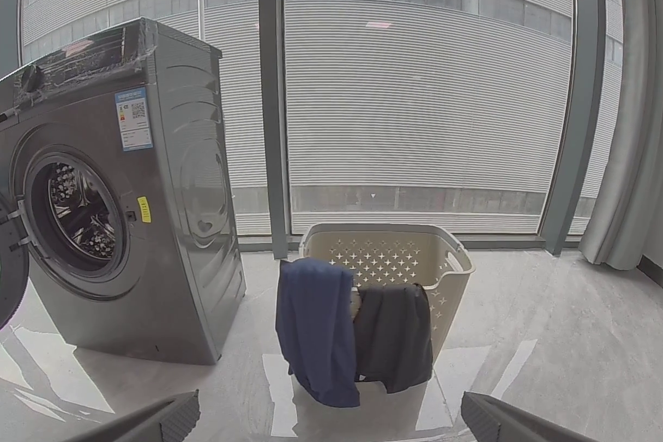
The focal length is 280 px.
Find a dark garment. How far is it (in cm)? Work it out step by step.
Pixel: (393, 321)
Endpoints: (354, 341), (431, 336)
Apparent size = √((431 - 354)² + (341 - 336)²) = 77 px
Actual size ≈ 16.1 cm
Depth = focal length · actual size / apparent size = 280 · 16.1 / 77 = 58.5 cm
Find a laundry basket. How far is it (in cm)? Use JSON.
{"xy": [385, 254], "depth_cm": 79.7}
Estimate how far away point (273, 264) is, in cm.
127.3
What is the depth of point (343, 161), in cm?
126.5
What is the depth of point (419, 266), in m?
0.802
